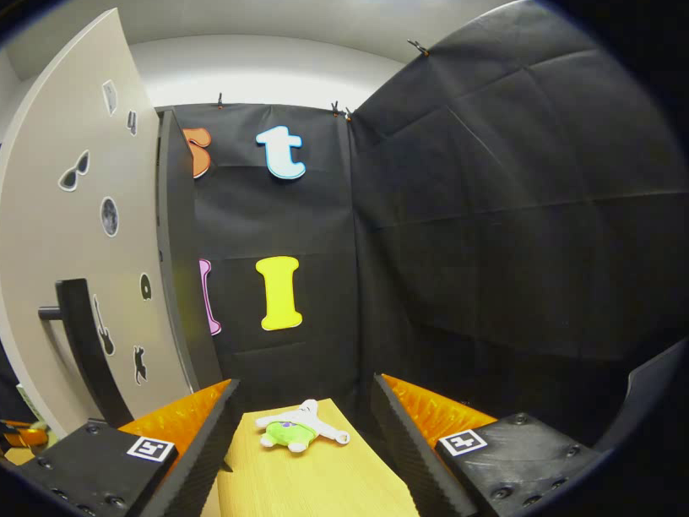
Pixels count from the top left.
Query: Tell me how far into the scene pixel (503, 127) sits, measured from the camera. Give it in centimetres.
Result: ~50.7 centimetres
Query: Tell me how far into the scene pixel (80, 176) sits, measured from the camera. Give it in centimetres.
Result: ~13.2 centimetres
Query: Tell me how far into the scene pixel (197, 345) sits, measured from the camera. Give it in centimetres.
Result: ~46.8 centimetres
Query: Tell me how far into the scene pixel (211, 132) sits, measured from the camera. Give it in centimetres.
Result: ~87.3 centimetres
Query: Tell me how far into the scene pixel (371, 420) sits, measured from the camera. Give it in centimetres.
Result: ~108.2 centimetres
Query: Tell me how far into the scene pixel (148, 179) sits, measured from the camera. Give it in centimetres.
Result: ~32.7 centimetres
